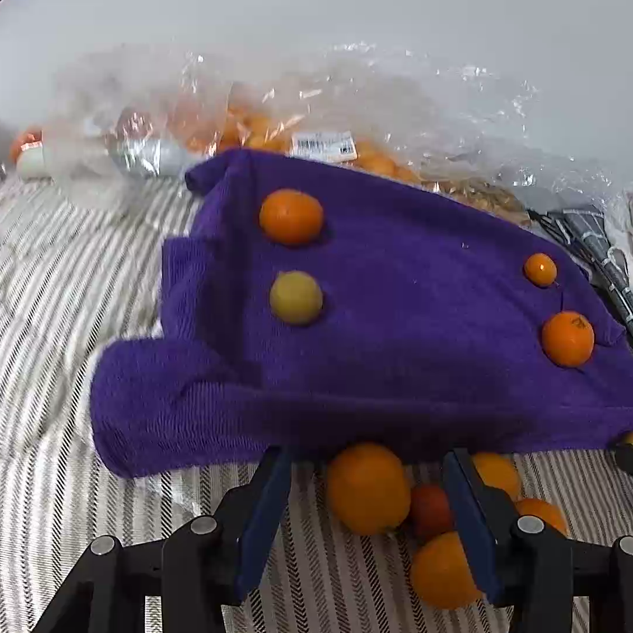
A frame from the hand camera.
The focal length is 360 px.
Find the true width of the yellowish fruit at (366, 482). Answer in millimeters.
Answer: 30 mm
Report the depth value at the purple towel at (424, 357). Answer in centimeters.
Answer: 20.1 cm
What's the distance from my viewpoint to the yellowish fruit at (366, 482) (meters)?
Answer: 0.122 m
